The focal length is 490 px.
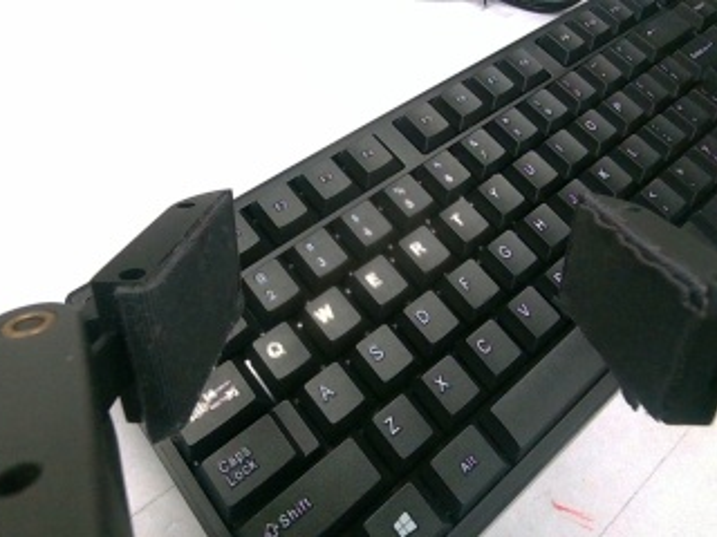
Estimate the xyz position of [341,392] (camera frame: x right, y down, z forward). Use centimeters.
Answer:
(-0.5, 3.6, 13.9)

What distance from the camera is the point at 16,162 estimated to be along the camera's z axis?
0.187m

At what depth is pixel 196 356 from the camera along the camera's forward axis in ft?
0.288

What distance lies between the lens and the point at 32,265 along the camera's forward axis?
169mm

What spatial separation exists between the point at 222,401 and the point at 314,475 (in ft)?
0.106

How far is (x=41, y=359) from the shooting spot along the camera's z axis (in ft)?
0.213

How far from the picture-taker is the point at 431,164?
0.576 ft

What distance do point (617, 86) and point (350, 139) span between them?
12.1cm

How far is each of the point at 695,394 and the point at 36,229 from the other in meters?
0.199

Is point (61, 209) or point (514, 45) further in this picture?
point (514, 45)

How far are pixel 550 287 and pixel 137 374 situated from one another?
130 millimetres

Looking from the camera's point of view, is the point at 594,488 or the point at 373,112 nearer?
the point at 594,488

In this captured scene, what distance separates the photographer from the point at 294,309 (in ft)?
0.497

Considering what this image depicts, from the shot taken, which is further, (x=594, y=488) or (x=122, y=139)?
(x=122, y=139)

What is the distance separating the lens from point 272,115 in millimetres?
208

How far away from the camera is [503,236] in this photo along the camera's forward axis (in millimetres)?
165

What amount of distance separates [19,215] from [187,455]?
114 mm

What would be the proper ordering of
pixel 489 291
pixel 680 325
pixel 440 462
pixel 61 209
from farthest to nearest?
pixel 61 209 > pixel 489 291 > pixel 440 462 > pixel 680 325

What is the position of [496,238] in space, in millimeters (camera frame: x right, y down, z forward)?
(49, -11, 172)

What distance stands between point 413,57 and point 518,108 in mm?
64

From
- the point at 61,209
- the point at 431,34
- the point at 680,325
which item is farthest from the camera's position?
the point at 431,34

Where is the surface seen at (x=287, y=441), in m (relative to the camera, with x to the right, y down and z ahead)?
(-0.019, 0.047, 0.132)

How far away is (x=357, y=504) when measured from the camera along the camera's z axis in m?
0.128
